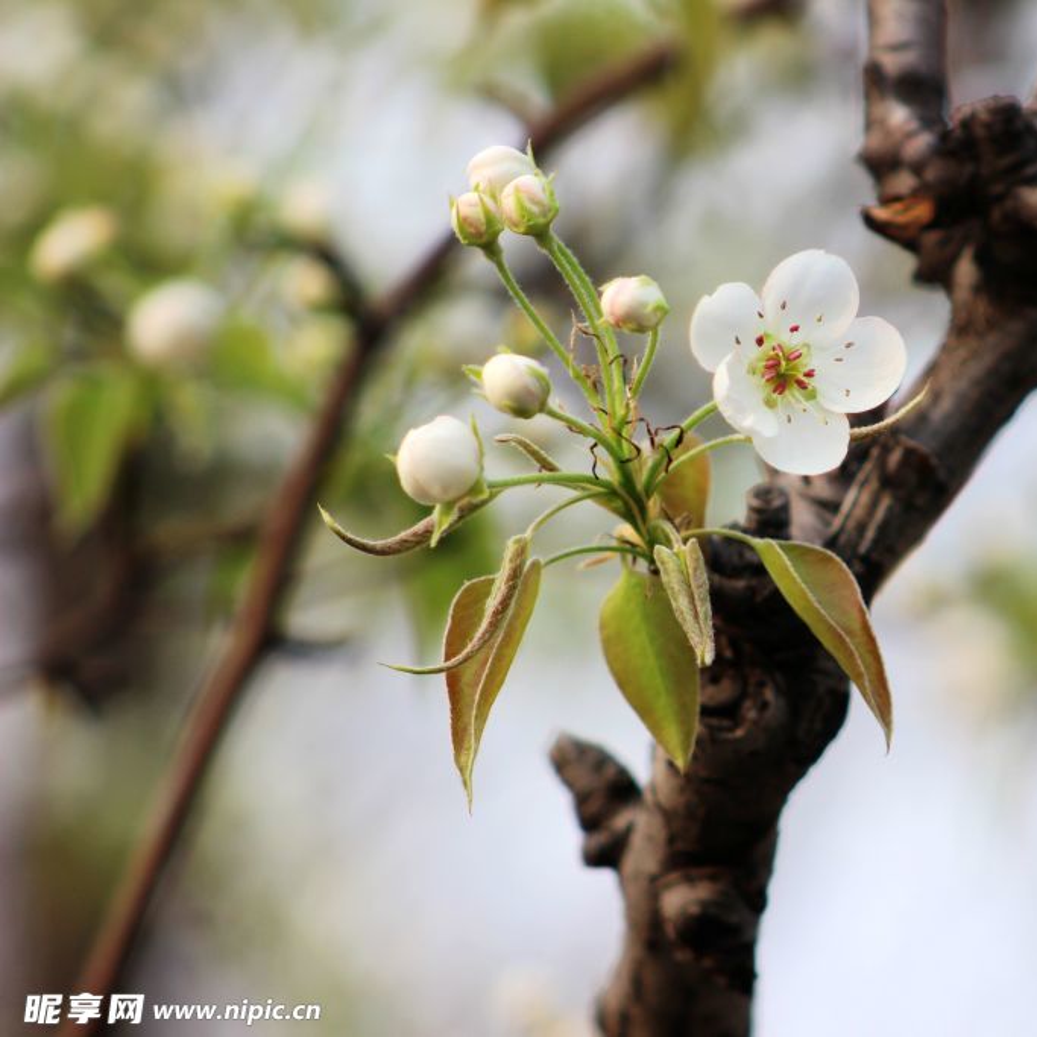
What is the Euclidean distance between the unopened bud cluster at 503,198 and the green leaf at 483,664? Answer: 6.8 cm
If you measured straight from the flower stem at 594,324 to the white pear blossom at 796,360 with a ruler, what would you get? Answer: ~3.1 cm
Tell me the distance between the knot on branch at 1018,202 and the spot at 977,324. Answer: About 2.3 cm apart.
Tell me: the flower stem at 594,324 or the spot at 977,324, which is nearer the camera? Answer: The flower stem at 594,324 is closest.
